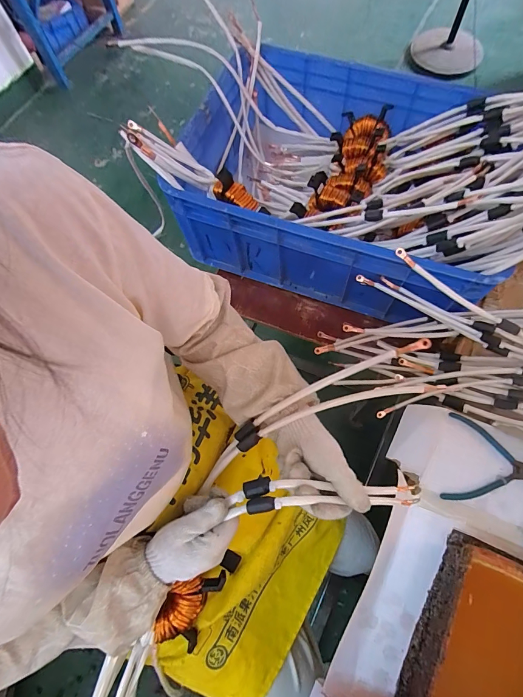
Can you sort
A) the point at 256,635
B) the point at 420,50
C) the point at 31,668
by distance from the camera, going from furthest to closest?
the point at 420,50, the point at 256,635, the point at 31,668

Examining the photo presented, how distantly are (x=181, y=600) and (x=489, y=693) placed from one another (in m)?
0.38

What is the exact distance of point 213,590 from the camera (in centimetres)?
42.7

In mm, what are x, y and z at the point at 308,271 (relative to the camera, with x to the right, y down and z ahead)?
(95, -148, 679)

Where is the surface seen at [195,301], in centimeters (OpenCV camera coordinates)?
(-6.7, -4.6, 35.4)

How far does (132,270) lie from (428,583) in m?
0.51

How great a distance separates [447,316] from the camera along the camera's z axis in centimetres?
54.9

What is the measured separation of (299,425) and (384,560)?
240 mm

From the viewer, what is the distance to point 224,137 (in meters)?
0.79

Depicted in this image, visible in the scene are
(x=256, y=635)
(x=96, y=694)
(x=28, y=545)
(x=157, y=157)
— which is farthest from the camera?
(x=157, y=157)

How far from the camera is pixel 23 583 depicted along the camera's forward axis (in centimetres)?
22.4

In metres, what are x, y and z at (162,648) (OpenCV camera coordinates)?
(-0.135, 0.409, 0.435)

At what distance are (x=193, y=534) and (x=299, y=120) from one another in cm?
87.7

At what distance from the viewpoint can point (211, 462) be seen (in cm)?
44.5

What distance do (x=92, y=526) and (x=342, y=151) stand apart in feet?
2.52

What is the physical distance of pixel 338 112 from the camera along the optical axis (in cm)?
79.0

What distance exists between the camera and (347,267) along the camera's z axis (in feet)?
1.99

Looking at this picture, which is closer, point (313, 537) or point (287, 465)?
point (287, 465)

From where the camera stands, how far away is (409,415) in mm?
529

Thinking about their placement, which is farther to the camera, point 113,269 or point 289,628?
point 289,628

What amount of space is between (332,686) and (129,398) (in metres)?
0.43

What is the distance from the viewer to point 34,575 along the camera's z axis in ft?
0.75

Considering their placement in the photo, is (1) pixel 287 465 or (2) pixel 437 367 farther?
(2) pixel 437 367
